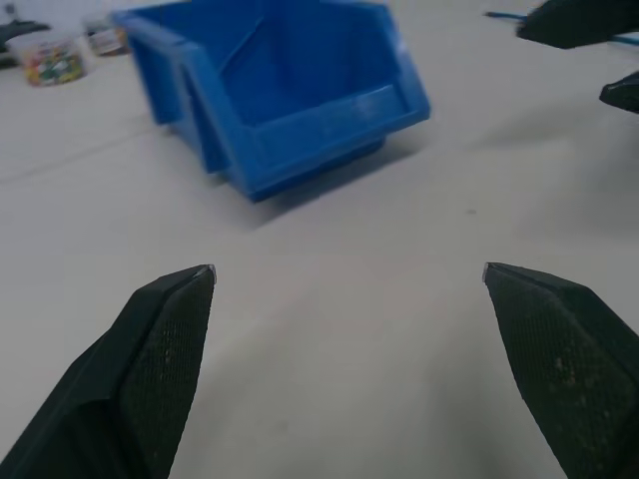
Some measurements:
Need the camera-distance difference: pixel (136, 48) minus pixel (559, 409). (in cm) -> 18.7 cm.
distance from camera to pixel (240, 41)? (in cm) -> 30.7 cm.
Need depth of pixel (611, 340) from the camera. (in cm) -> 6.2 cm.
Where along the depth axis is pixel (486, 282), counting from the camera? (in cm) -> 10.1 cm.
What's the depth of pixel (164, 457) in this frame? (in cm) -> 6.8 cm.
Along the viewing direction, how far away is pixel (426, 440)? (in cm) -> 10.5 cm.
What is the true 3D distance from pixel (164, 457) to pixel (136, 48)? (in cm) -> 26.9 cm.
